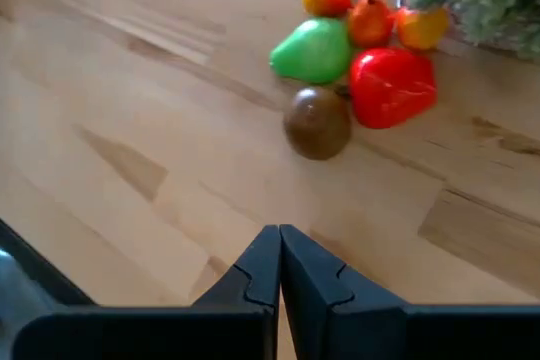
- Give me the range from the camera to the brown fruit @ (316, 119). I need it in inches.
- Somewhere near 8.4 inches.
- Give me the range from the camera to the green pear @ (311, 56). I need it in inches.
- Somewhere near 9.1 inches.
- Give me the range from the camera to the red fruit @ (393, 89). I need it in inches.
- Somewhere near 8.3 inches.
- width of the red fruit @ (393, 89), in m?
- Best guess: 0.052 metres.
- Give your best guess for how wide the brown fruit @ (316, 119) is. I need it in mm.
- 45 millimetres or so.
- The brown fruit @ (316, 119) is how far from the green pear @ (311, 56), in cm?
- That's roughly 5.2 centimetres.
